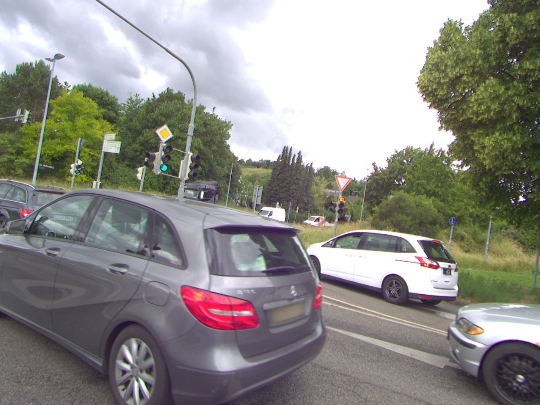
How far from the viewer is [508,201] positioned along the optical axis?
1153cm

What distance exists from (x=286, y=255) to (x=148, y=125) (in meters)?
59.4

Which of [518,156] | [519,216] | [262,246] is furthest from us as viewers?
[519,216]

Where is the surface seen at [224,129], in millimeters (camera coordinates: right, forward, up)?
(-7654, 63999, 11882)

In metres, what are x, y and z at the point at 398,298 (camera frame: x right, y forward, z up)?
(2.93, 8.41, -2.11)

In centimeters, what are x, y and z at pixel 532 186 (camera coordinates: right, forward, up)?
(745, 1046, 43)

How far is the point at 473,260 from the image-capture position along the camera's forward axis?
930 inches

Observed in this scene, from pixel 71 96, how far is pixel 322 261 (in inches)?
2133

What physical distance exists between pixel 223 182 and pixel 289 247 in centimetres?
6261

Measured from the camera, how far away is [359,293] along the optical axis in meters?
9.36

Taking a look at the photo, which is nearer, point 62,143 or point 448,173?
point 448,173

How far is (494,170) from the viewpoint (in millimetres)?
9717

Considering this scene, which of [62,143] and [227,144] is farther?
[227,144]

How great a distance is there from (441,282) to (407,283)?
77 cm

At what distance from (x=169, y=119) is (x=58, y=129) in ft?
52.3

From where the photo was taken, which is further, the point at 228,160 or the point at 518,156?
the point at 228,160

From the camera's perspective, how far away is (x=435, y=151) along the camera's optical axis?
142ft

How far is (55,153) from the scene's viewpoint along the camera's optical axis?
4559 cm

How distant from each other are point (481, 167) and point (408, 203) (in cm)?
1553

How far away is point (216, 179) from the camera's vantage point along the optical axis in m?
63.8

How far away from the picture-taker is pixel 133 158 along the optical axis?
183ft

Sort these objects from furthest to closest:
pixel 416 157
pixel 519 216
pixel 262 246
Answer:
pixel 416 157
pixel 519 216
pixel 262 246

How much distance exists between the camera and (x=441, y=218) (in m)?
26.6
